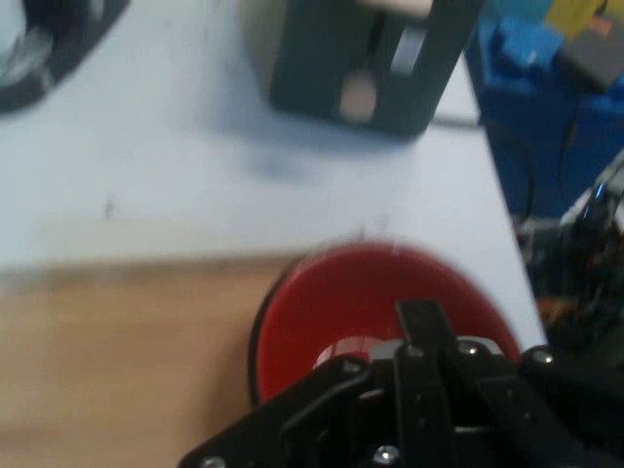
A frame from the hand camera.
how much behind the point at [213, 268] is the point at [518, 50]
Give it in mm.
About 581 millimeters.
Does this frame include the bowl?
yes
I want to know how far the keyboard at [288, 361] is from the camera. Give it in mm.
No keyboard in view, so I can't say.
